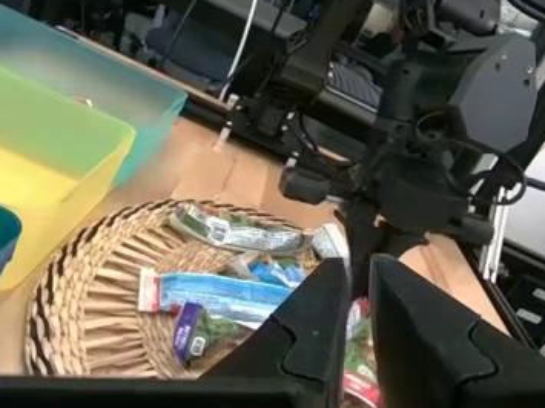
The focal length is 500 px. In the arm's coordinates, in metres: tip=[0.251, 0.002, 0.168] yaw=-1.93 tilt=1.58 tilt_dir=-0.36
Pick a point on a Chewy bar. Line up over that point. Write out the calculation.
Chewy bar: at (235, 235)
Spot straight below the gripper: below the picture
Error right in the picture ≈ -0.001 m
Error up in the picture ≈ 0.307 m
Picture right, in the arm's axes = (cos(yaw), sin(yaw)) = (cos(-1.93), sin(-1.93)) = (-0.352, -0.936)
Picture up, in the arm's axes = (-sin(yaw), cos(yaw)) = (0.936, -0.352)
Move = error right × picture right + error up × picture up = -0.001 × (-0.352, -0.936) + 0.307 × (0.936, -0.352) = (0.288, -0.107) m
Target = tip + move = (0.251, 0.002) + (0.288, -0.107) = (0.539, -0.105) m
Length of the move = √(0.288² + (-0.107)²) = 0.307 m
Lined up before moving (within 0.02 m)? 0.307 ≥ 0.02, so no
